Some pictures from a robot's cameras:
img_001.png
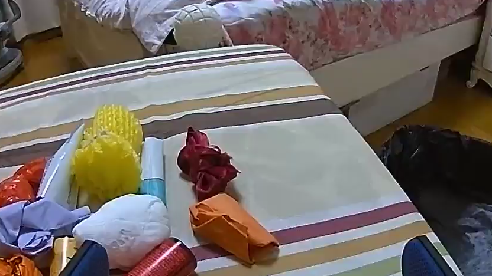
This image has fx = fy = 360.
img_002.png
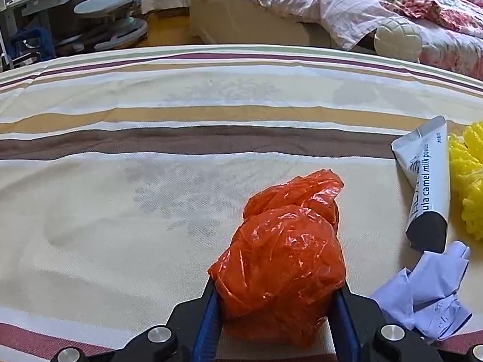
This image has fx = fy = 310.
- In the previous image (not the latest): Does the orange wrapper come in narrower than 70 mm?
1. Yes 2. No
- 1
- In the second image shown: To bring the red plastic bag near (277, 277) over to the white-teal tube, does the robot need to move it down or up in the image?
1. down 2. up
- 2
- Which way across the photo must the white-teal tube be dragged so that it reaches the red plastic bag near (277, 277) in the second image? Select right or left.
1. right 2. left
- 2
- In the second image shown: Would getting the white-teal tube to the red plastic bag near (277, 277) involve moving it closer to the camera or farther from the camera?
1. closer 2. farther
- 1
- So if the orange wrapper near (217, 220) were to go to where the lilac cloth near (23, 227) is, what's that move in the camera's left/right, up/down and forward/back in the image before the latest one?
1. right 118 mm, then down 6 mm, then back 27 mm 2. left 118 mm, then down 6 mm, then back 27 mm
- 2
